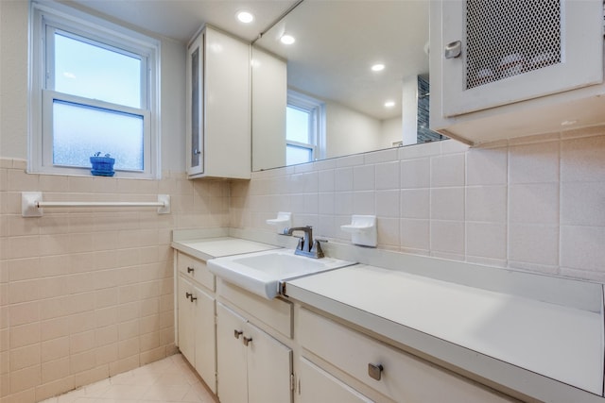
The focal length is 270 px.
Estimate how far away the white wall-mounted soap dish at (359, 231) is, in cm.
117.8
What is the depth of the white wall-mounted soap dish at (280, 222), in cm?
162.0
